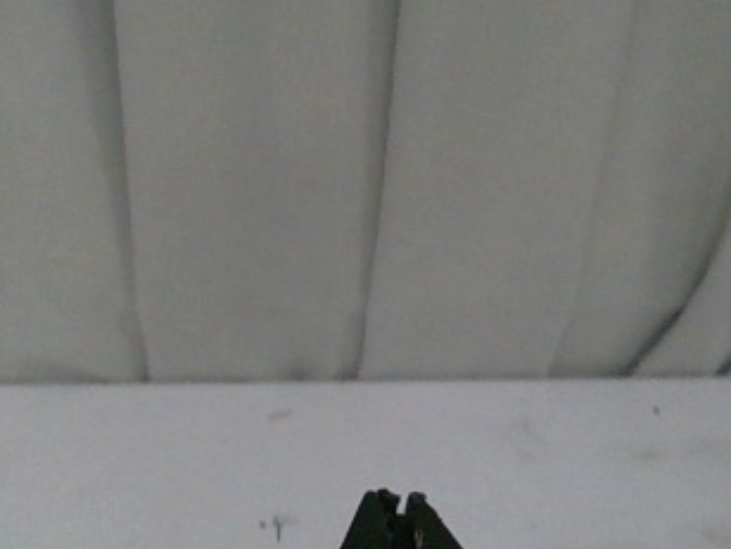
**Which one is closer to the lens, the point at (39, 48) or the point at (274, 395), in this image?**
the point at (39, 48)

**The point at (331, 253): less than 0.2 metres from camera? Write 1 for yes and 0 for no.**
0

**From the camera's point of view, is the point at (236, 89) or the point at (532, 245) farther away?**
the point at (532, 245)

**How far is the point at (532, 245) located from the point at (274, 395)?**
around 0.163 metres

